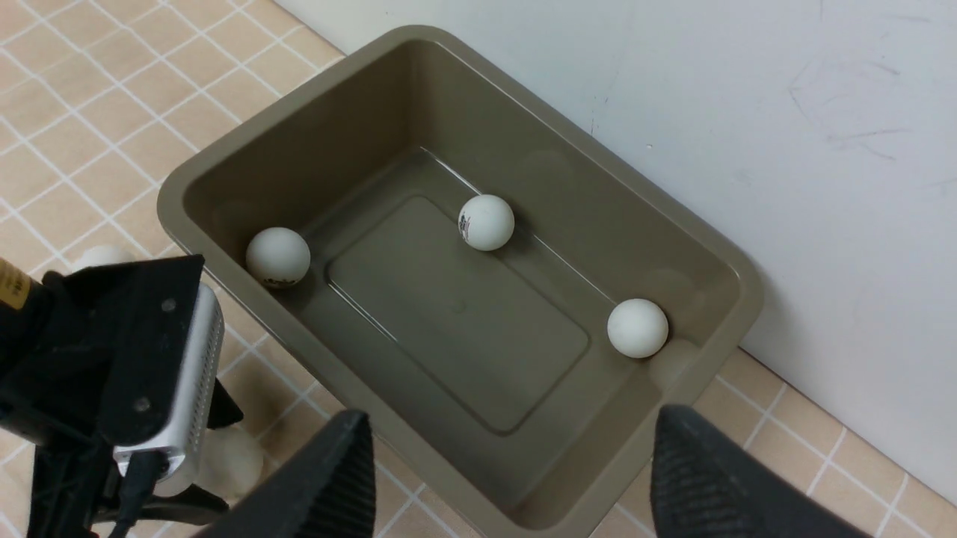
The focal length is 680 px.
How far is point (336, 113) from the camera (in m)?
0.452
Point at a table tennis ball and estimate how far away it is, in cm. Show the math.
Location: (487, 219)
Edges: (458, 222), (514, 222)
Size in pixels = 514 - 458 = 56 px
True size: about 3.9 cm
Depth = focal length * true size / size in pixels = 680 * 3.9 / 56 = 47.4 cm
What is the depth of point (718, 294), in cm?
42.4
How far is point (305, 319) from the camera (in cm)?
45.6
